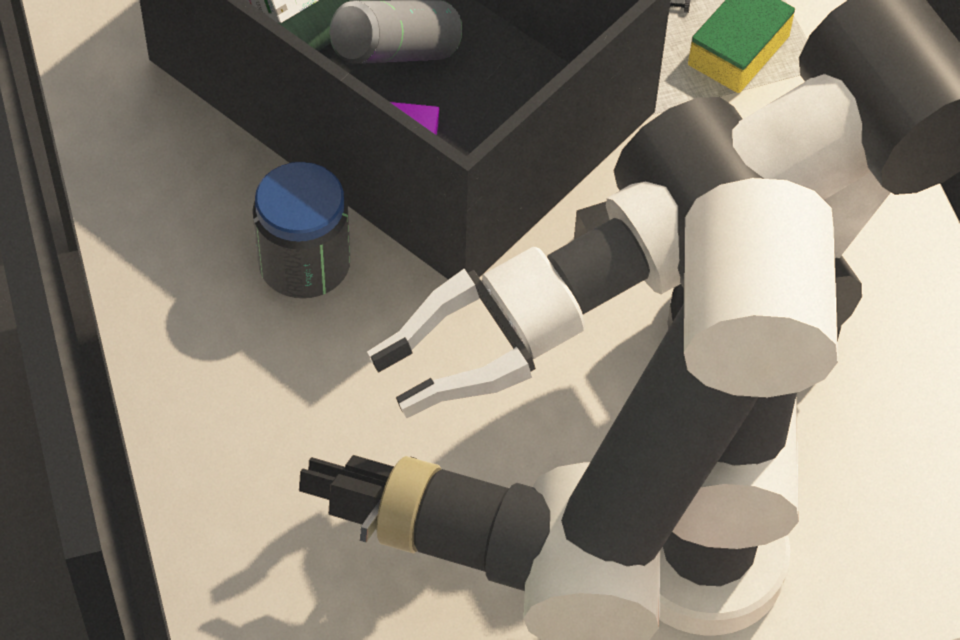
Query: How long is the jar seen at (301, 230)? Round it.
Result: 0.1 meters
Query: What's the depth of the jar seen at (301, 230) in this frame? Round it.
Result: 1.8 meters
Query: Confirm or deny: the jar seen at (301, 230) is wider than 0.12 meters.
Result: no
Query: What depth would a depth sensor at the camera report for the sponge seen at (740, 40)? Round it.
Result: 2.0 meters
